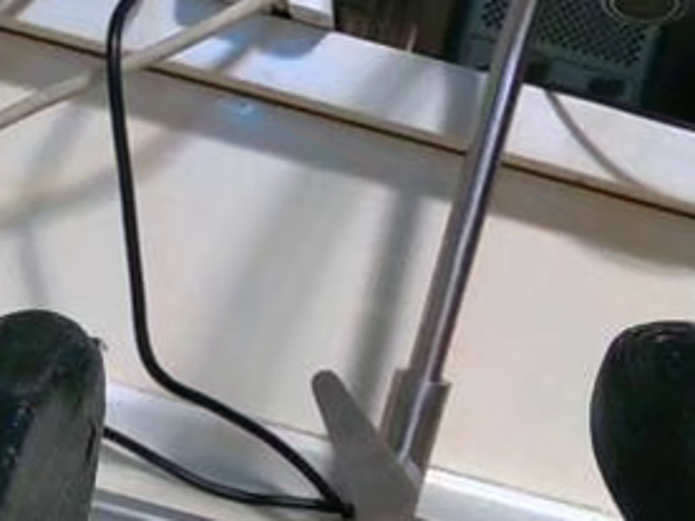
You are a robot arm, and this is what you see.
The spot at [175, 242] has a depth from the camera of 52.5 cm.
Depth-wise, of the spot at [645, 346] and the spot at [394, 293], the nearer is the spot at [645, 346].
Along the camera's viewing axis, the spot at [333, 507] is 50.5 cm out.
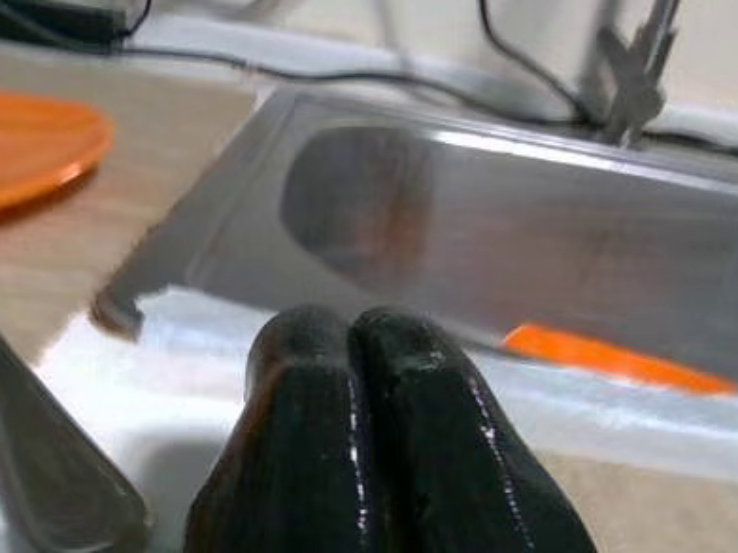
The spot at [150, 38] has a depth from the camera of 60.0 cm.
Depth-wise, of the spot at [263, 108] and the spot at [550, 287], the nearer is the spot at [263, 108].
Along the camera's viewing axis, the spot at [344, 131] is 50.5 cm out.
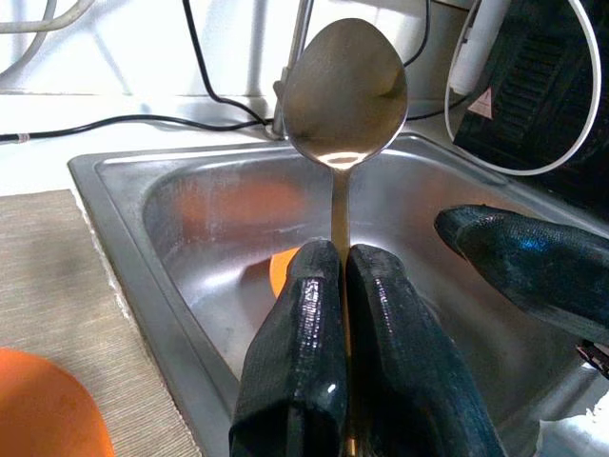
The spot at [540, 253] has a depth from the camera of 12.3 cm.
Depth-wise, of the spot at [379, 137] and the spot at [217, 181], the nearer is the spot at [379, 137].
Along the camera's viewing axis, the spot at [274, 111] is 55.4 cm out.
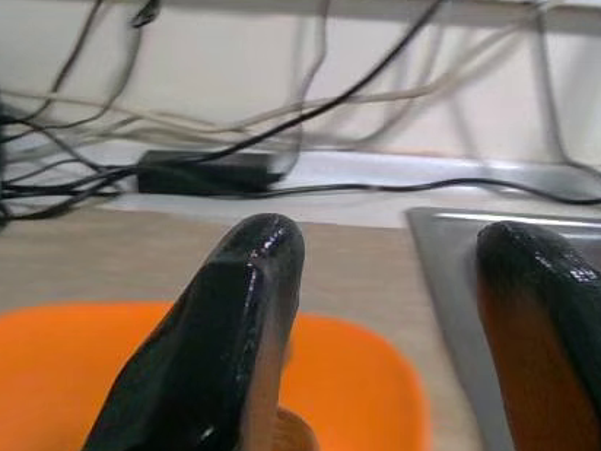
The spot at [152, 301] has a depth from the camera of 39.9 cm.
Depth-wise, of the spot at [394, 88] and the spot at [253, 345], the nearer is the spot at [253, 345].
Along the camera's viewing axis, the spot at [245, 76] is 61.7 cm out.
